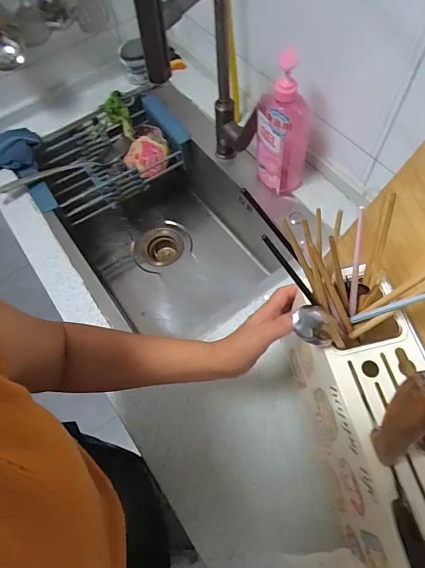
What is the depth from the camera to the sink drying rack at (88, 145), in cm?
90.7
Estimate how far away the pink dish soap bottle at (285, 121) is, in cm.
67.2
